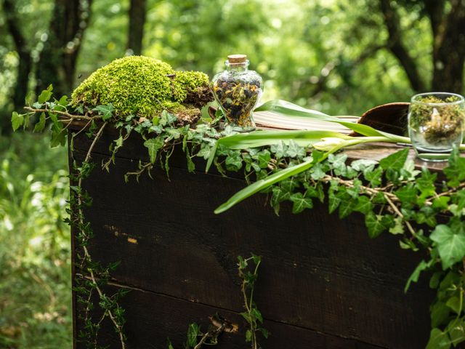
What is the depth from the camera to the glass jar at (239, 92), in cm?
164.3
